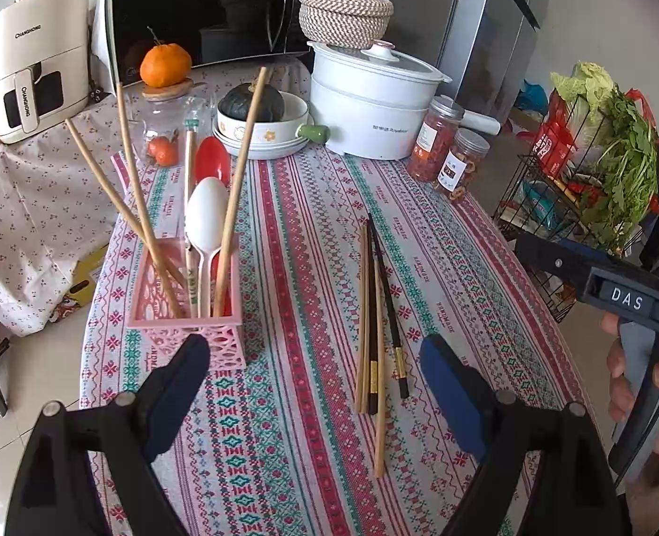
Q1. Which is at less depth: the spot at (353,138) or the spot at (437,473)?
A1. The spot at (437,473).

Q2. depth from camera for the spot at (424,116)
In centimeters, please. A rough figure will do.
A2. ~42cm.

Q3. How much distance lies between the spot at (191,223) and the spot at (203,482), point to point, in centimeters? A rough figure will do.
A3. ~20cm.

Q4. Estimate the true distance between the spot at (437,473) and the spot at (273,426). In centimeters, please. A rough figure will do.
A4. ~16cm.

